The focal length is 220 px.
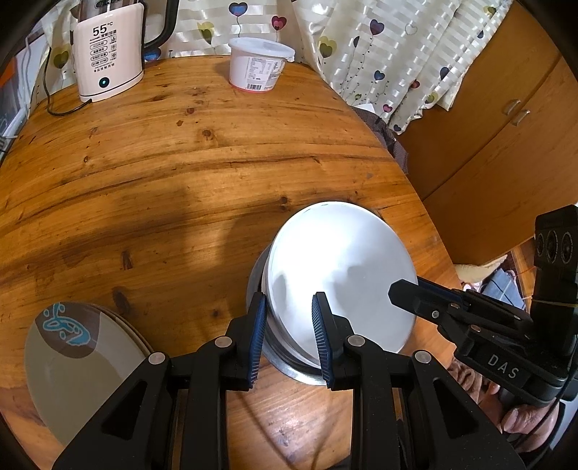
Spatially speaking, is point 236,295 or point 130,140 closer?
point 236,295

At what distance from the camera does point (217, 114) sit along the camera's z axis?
0.905 feet

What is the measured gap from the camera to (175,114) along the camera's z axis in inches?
9.96

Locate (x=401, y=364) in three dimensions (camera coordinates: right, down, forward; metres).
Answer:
(0.043, 0.046, 0.066)

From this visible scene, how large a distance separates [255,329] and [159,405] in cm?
5.2

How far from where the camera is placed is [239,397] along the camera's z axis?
14.7 centimetres

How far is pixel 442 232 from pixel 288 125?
90.6 cm

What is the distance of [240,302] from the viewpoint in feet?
0.599

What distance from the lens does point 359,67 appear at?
601 millimetres

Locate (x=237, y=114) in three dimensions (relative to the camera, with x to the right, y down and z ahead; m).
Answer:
(-0.075, -0.191, 0.286)

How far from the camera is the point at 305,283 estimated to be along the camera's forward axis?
150 millimetres

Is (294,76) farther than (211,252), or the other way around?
(294,76)

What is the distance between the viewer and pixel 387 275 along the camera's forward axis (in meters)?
0.158

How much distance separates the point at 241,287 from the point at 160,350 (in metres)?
0.091

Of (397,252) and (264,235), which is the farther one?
(264,235)

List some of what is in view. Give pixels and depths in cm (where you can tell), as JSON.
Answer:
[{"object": "steel bowl", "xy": [289, 365], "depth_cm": 12.5}, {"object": "patterned plates", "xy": [72, 357]}, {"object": "glossy white bowl", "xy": [339, 267], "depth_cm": 16.6}]

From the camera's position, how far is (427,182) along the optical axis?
0.848 meters

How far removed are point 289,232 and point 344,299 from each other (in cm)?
7.1
